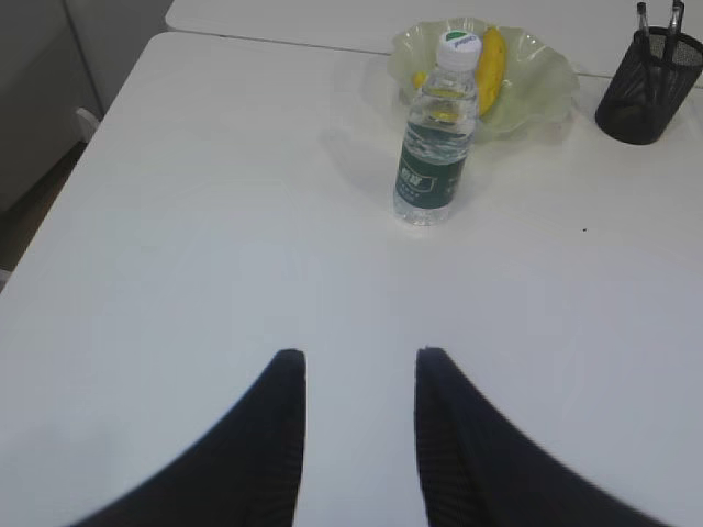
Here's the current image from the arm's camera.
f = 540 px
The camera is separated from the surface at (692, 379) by 43.6 centimeters.
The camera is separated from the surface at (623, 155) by 61.7 centimeters.
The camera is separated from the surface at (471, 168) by 58.3 centimeters.
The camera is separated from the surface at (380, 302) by 46.0 centimeters.
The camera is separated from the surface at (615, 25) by 80.9 centimeters.
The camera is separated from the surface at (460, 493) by 7.9 centimeters.
